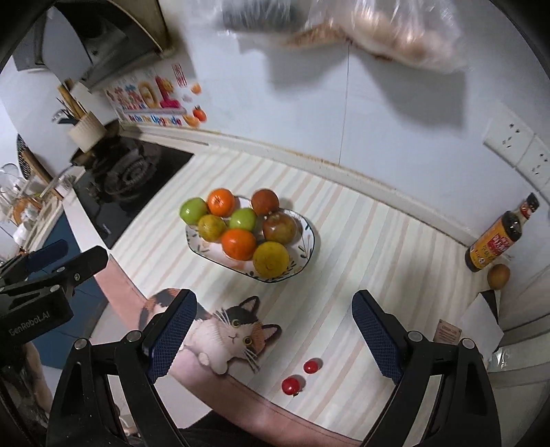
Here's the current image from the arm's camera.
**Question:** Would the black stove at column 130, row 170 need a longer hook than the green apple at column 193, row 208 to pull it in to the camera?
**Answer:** yes

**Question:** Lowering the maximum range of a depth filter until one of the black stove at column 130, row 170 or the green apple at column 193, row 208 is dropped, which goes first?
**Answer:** the black stove

